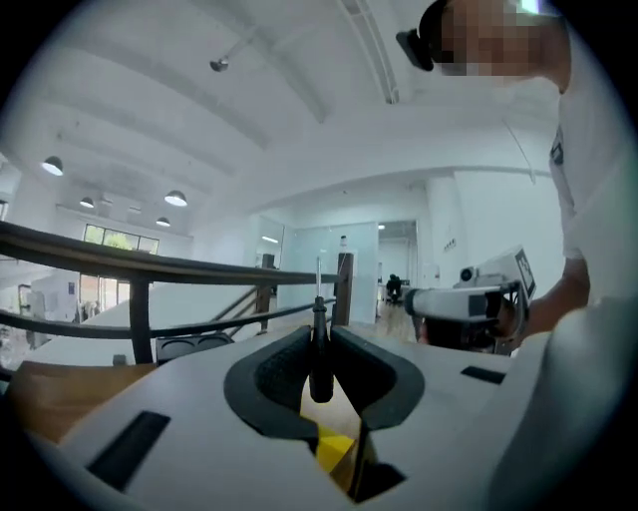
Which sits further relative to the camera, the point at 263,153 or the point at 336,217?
the point at 336,217

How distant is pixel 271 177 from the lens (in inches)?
119.84

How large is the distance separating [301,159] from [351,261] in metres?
2.240

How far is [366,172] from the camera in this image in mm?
1973

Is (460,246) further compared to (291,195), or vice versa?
(291,195)

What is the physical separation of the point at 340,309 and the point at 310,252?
3.457 meters

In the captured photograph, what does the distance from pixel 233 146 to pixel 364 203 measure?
13.141 ft

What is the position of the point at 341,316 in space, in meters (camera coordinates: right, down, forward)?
(0.232, 0.726, 1.670)

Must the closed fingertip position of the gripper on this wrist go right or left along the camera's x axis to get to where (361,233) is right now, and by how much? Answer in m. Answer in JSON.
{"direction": "right", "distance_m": 1.166}

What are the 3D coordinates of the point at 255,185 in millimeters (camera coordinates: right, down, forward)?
(-1617, -1710, 3342)

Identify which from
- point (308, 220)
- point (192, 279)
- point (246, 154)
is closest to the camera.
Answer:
point (192, 279)

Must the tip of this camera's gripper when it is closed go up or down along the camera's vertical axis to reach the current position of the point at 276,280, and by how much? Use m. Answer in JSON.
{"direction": "down", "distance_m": 0.094}

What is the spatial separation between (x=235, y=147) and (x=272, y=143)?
3.393 feet

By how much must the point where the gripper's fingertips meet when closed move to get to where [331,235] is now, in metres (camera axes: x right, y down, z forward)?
(0.309, -0.676, 4.636)

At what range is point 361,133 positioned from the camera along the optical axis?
208.7 cm

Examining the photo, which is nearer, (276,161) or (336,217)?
(276,161)

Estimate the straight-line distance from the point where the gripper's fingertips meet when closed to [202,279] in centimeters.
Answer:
57.3

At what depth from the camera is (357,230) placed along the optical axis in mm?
4391

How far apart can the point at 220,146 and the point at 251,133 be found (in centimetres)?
99.8

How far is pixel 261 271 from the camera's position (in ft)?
2.364

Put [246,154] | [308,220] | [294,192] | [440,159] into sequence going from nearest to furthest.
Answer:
[440,159]
[294,192]
[246,154]
[308,220]

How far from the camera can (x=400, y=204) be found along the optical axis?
381.8cm

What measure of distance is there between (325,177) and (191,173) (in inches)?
186.10

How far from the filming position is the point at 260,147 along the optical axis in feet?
10.885

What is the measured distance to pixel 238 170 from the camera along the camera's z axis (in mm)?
4051

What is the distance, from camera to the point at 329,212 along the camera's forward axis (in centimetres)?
479.9

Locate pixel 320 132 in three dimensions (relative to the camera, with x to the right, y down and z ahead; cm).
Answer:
(-2.1, -245.3, 253.2)
